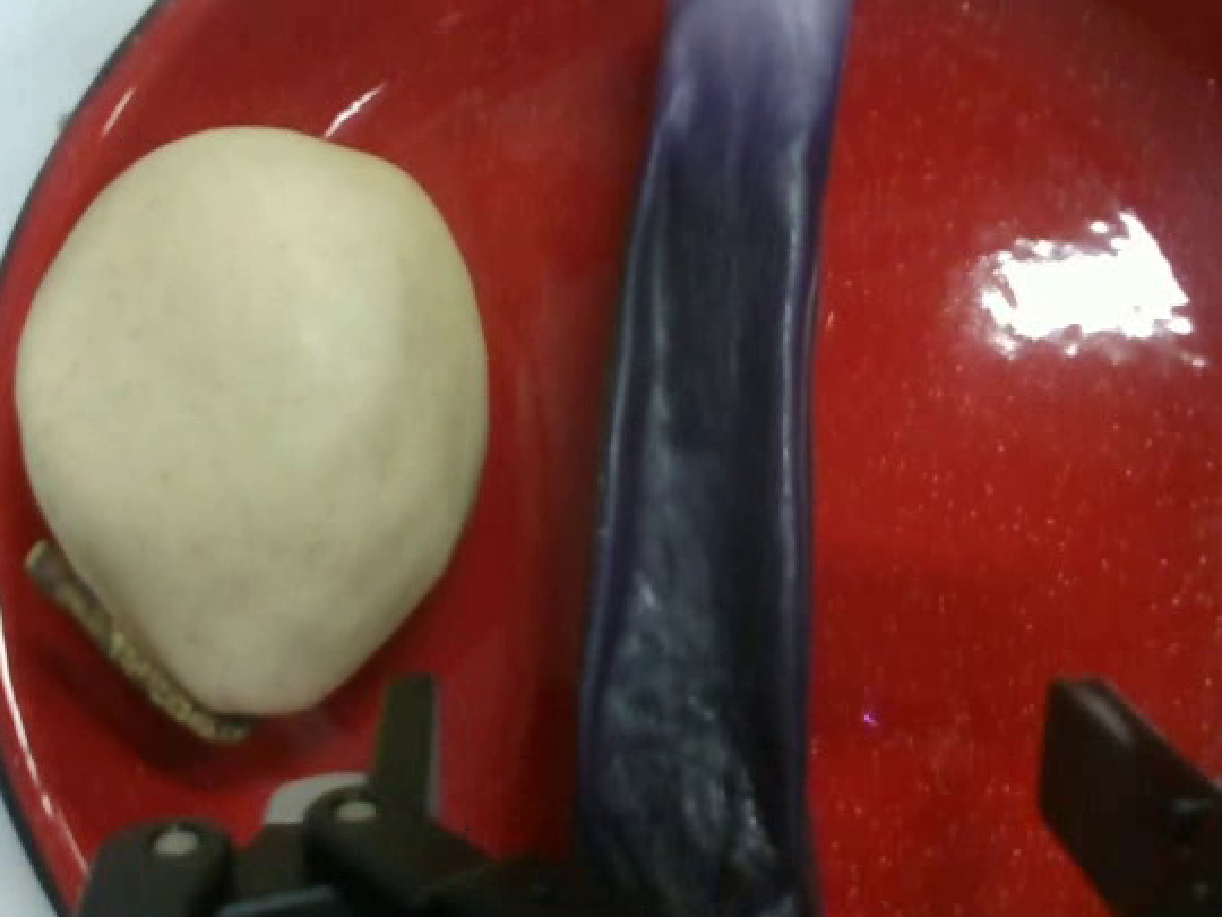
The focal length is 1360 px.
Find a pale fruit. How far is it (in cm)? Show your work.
Position in the image: (247, 417)
Edges: (61, 600), (442, 219)
Apparent span = √((442 − 61)² + (600 − 219)²) = 539 px
True span ≈ 8.2 cm
Depth = focal length × true span / apparent span = 1360 × 8.2 / 539 = 20.7 cm
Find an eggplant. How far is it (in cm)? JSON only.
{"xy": [720, 492], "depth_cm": 22.0}
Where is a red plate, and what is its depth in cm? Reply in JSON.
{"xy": [1023, 492], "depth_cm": 22.8}
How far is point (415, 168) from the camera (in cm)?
25.6
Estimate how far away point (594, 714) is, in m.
0.22
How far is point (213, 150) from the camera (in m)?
0.20
